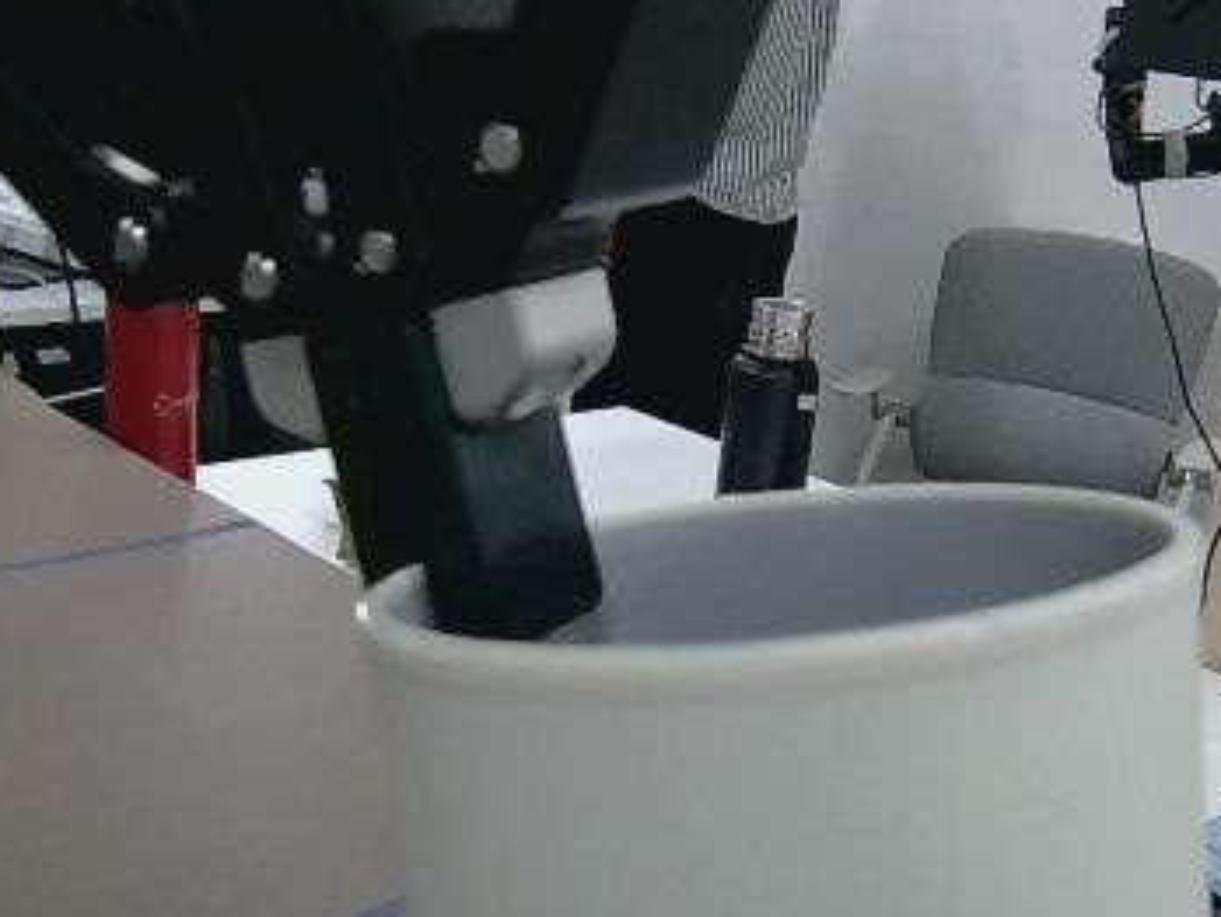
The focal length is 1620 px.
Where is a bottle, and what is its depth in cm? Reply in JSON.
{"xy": [778, 376], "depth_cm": 122.0}
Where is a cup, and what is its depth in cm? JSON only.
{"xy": [806, 890], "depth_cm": 12.8}
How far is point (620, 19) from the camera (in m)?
0.154
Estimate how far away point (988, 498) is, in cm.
19.7
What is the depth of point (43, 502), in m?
1.010
